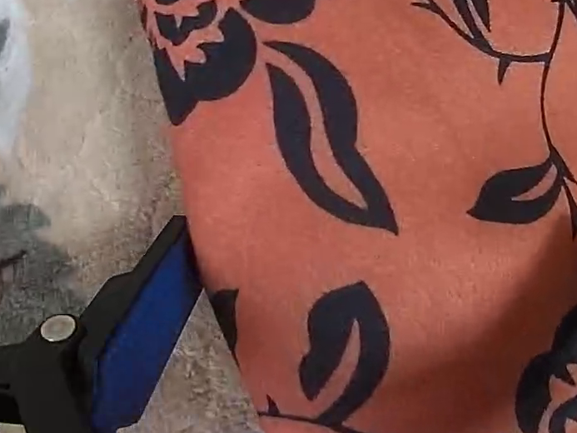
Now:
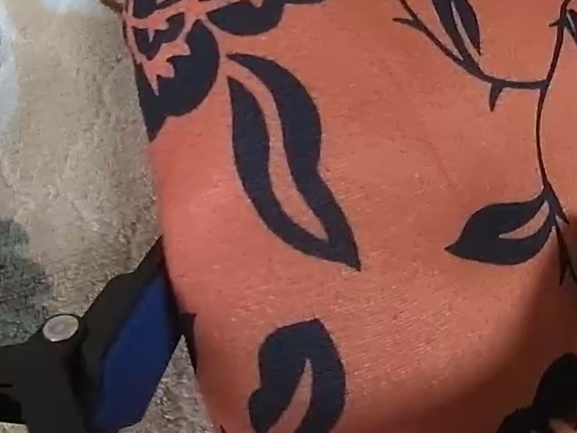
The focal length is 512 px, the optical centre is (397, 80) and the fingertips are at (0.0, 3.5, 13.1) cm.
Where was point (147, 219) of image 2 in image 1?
[167, 196]
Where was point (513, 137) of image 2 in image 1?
[521, 108]
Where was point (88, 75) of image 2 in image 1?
[101, 53]
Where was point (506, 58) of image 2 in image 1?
[512, 34]
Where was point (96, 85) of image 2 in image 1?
[109, 63]
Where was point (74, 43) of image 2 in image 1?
[86, 23]
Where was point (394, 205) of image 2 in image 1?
[422, 174]
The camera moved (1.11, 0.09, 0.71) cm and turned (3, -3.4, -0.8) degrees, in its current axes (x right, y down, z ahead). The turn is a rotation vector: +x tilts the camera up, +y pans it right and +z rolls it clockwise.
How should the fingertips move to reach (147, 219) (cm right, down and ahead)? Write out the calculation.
Match in image 1: (167, 196)
Lens distortion: too large to triangulate
Estimated depth ≈ 11.3 cm
Right of the camera ≈ -6.2 cm
Down from the camera ≈ 3.5 cm
Offset = (right, down, depth) − fingertips = (-6.2, 3.5, 11.3) − (0.0, 3.5, 13.1) = (-6.2, 0.0, -1.8) cm
Between the fingers? no
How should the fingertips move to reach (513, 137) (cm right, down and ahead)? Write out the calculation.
Match in image 1: (521, 108)
Lens distortion: small
With the camera's turn undone = (521, 108) rotated by (-3, 3.4, 0.8) degrees = (554, 138)
Shift in x = 554 − 513 = 41 px
Pixels from centre = 554 − 397 = 157 px
Depth = (focal length × move right − pixels from centre × move ahead) / shift = (512 × 1.11 − 157 × 0.71) / 41 = (568.32 − 111.47) / 41 = 456.85 / 41 = 11.1 cm
Right of the camera = (x − centre x) × depth / focal length = (513 − 397) × 11.1 / 512 = 2.5 cm
Down from the camera = (y − centre y) × depth / focal length = (137 − 80) × 11.1 / 512 = 1.2 cm
Offset = (right, down, depth) − fingertips = (2.5, 1.2, 11.1) − (0.0, 3.5, 13.1) = (2.5, -2.3, -2.0) cm
Between the fingers? no
